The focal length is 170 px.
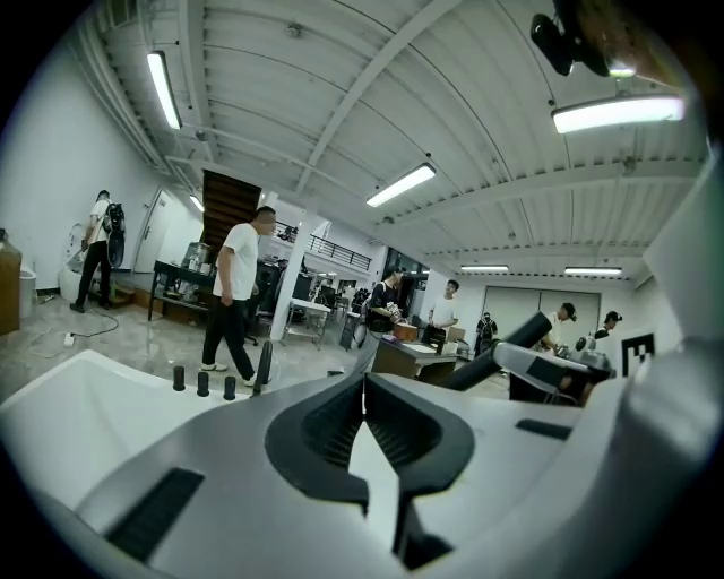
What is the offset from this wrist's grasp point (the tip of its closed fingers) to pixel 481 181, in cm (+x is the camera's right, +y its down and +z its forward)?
(154.1, -145.0, 161.0)

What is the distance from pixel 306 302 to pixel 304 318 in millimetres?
760

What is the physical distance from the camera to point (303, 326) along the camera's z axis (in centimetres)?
342.5

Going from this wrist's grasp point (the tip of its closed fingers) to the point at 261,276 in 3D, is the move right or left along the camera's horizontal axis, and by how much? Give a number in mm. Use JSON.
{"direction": "left", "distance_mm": 1428}

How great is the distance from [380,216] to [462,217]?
5.403 feet

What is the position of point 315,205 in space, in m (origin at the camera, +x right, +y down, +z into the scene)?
(-0.917, -1.669, 3.119)

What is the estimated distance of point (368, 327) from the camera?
2095mm

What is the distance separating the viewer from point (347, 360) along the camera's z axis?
2.955 metres

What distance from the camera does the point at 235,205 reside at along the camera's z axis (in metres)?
3.049

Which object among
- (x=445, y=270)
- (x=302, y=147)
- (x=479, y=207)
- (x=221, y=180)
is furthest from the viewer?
(x=445, y=270)

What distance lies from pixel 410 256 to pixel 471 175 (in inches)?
115.19

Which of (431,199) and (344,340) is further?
(344,340)

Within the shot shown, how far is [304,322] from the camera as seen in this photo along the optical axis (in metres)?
3.733

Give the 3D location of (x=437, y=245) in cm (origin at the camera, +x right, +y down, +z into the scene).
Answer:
(197.8, -113.4, 416.5)

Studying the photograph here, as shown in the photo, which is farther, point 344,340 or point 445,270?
point 445,270

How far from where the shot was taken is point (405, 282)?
5.497 metres

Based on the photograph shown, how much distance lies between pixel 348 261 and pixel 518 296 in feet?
18.128

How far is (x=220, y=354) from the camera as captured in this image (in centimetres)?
166.6

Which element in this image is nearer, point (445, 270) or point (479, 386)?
point (479, 386)

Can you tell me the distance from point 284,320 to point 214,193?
3.193m

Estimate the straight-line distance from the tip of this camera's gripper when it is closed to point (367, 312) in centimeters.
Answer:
200.8

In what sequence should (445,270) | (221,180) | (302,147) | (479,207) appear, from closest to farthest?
(302,147) < (479,207) < (221,180) < (445,270)

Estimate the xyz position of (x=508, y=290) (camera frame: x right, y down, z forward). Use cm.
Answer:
(457.6, 2.4, 435.0)

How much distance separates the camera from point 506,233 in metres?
2.541

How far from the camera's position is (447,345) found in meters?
1.599

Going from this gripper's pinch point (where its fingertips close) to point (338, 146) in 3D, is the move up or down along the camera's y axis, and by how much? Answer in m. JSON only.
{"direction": "up", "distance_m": 1.923}

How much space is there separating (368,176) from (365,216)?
4.324ft
